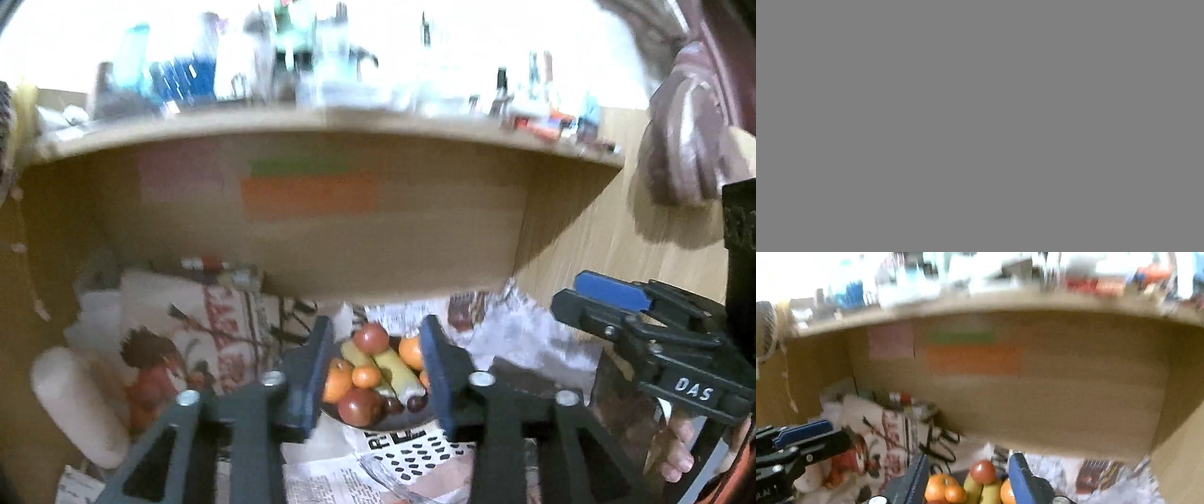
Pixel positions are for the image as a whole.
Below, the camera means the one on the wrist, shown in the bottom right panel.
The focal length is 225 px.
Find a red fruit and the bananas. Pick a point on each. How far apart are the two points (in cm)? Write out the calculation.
Red fruit: pixel (983, 471), depth ≈ 37.1 cm
Bananas: pixel (984, 503), depth ≈ 34.1 cm
Offset in the image plane ≈ 4.6 cm
Depth offset = 37.1 − 34.1 = 3.0 cm
Total distance = √(offset in the image plane² + depth offset²) = √(4.6² + 3.0²) = 5.5 cm
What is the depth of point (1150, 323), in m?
0.291
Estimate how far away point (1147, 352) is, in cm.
31.3
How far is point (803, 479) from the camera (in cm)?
37.9
